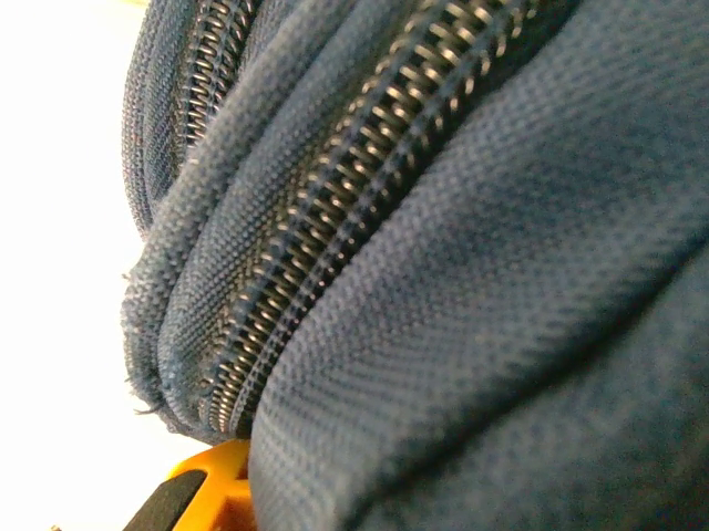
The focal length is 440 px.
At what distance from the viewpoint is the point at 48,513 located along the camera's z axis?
51.1 cm

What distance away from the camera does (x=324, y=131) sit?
6.4cm

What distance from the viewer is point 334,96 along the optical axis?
0.063 metres

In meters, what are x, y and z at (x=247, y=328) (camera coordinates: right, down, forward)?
(-0.017, 0.011, 0.072)

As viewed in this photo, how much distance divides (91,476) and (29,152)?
0.406 m

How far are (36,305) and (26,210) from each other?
11.6cm

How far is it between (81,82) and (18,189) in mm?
159

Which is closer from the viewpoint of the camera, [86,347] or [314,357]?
[314,357]

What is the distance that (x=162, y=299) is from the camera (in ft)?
0.261

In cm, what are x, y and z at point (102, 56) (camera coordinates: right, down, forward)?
(-33.1, -27.3, 57.3)

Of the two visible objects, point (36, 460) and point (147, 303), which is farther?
point (36, 460)

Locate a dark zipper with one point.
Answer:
(355,221)

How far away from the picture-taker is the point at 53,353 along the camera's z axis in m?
0.526

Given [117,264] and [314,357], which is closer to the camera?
[314,357]

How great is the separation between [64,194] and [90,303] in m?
0.142

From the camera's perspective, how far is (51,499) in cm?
51.2

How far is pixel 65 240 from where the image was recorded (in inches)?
21.31

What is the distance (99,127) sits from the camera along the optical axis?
1.859 ft
